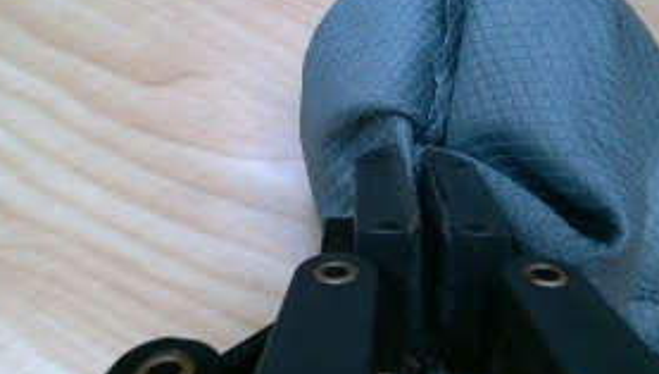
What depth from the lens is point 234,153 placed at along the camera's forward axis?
151 mm

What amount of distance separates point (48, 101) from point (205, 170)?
2.27 inches

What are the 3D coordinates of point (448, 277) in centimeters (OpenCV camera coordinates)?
(1.8, 1.4, 7.8)

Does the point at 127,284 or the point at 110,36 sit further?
the point at 110,36

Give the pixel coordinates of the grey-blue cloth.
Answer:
(555, 115)

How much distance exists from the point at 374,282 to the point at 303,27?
0.12m

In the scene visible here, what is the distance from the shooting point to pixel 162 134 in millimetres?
156

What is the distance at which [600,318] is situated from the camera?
0.201ft

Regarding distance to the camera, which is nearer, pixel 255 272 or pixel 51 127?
pixel 255 272

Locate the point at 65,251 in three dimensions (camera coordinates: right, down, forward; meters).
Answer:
(-0.069, 0.017, 0.140)

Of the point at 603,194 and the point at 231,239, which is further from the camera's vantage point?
the point at 231,239

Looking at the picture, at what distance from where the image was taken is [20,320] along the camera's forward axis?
0.13 m

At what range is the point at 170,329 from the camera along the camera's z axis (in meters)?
0.13

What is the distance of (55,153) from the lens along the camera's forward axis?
0.15 metres

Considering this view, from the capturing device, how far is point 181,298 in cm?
13.2

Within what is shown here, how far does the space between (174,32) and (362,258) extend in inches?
5.14

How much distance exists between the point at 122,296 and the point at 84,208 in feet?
0.10

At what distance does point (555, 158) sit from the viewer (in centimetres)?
9.1
